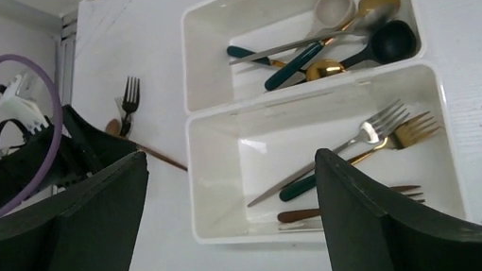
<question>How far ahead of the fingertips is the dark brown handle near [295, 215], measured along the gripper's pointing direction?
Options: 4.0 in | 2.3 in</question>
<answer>4.0 in</answer>
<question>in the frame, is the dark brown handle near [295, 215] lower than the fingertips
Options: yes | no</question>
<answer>yes</answer>
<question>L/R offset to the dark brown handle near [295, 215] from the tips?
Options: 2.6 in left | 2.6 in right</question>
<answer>2.6 in right</answer>
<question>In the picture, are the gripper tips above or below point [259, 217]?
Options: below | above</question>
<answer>above</answer>
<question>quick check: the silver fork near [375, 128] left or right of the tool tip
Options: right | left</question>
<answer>right</answer>
